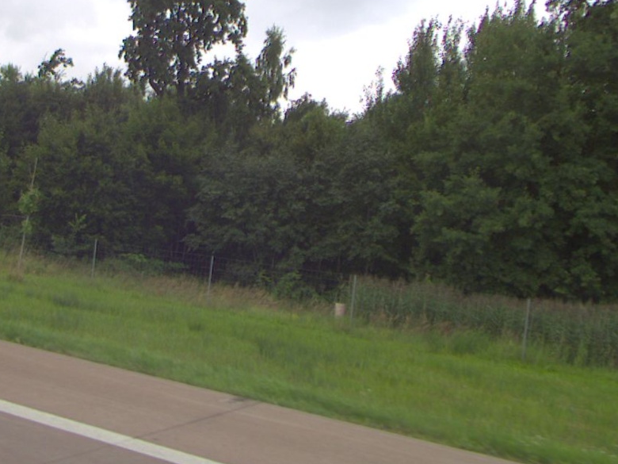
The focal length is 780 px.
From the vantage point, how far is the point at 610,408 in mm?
16390

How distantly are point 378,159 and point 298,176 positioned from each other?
3880 millimetres

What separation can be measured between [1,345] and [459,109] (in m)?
32.1

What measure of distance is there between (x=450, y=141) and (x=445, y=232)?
5285 mm

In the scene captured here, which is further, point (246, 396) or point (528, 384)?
point (528, 384)

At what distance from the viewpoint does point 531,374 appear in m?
20.6

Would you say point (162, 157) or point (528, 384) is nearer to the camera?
point (528, 384)

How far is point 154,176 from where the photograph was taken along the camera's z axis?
39985 millimetres

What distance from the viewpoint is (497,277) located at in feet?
110

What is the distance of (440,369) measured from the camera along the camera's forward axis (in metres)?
19.6

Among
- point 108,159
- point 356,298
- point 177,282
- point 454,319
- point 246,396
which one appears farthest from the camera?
point 108,159

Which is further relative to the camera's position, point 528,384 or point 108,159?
point 108,159

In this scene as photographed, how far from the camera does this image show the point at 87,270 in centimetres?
3232

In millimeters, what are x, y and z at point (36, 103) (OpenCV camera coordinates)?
(-23689, -10940, 65362)

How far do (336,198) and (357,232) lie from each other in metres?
1.77

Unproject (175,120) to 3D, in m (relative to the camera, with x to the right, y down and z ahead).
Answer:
(-7.18, -5.78, 41.77)

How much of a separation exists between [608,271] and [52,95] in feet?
157

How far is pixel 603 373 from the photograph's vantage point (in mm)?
23093

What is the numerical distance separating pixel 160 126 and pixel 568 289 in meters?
20.5

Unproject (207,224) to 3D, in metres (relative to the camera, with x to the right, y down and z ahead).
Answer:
(-5.12, -0.40, 39.22)

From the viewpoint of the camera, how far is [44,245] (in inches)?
1464

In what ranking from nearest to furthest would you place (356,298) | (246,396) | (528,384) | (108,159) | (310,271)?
(246,396) < (528,384) < (356,298) < (108,159) < (310,271)

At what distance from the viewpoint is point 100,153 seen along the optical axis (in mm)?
37732
